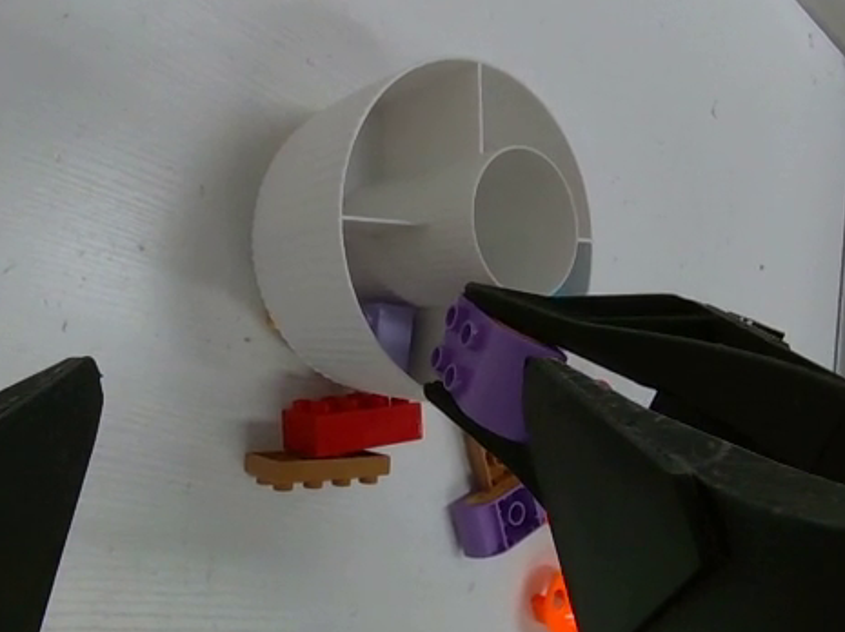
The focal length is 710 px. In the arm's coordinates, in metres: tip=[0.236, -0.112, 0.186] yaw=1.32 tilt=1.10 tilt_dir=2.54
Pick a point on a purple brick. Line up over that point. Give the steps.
Purple brick: pixel (480, 358)
Going straight down, the gripper lands at: (81, 369)
Offset right in the image ~ 0.092 m
Offset up in the image ~ 0.003 m
Image right, in the arm's axes = (cos(yaw), sin(yaw)) = (cos(1.32), sin(1.32)) = (0.248, 0.969)
Image up, in the arm's axes = (-sin(yaw), cos(yaw)) = (-0.969, 0.248)
Move = offset right * image right + offset up * image up = 0.092 * (0.248, 0.969) + 0.003 * (-0.969, 0.248) = (0.020, 0.090) m
New position = tip + move = (0.236, -0.112) + (0.020, 0.090) = (0.256, -0.022) m
Distance to move = sqrt(0.020**2 + 0.090**2) = 0.092 m
Lined up already (within 0.02 m)? 0.092 >= 0.02, so no
